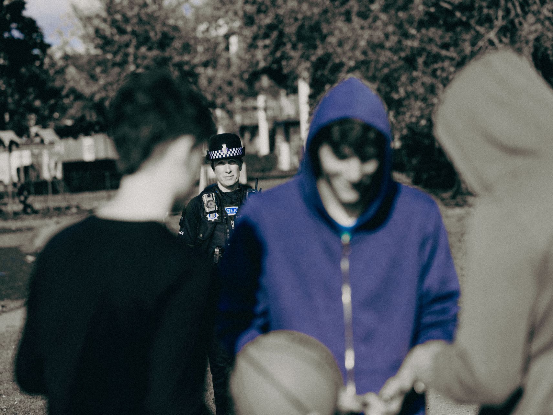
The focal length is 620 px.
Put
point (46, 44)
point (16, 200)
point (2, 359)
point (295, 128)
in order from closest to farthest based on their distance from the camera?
point (2, 359) < point (46, 44) < point (16, 200) < point (295, 128)

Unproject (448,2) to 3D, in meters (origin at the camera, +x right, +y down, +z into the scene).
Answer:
(4.70, -5.60, 16.98)

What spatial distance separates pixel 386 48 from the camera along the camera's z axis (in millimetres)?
18196

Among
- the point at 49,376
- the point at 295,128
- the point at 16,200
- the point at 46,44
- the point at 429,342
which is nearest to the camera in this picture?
the point at 49,376

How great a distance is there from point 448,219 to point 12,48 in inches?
695

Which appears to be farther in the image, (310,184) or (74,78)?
(74,78)

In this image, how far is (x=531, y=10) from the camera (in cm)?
1569

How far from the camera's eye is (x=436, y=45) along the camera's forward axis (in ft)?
56.8

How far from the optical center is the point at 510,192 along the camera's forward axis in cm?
157

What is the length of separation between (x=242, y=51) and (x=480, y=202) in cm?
2363

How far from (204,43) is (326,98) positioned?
23754mm

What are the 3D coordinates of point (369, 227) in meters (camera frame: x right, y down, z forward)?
(0.33, 0.07, 2.19)

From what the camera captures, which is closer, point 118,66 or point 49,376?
point 49,376

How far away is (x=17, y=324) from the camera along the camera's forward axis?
7.72 m

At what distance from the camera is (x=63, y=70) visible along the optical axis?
85.3 ft

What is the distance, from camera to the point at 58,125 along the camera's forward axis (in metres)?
28.1

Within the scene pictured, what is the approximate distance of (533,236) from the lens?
4.90 feet

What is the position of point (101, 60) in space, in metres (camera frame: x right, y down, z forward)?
(-6.86, -5.76, 24.26)

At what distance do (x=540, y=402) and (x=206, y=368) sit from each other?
958 mm

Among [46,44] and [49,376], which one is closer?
[49,376]

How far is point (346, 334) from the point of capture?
7.05 feet

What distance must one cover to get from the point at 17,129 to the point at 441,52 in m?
16.4

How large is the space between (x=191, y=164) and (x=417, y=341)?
3.43ft
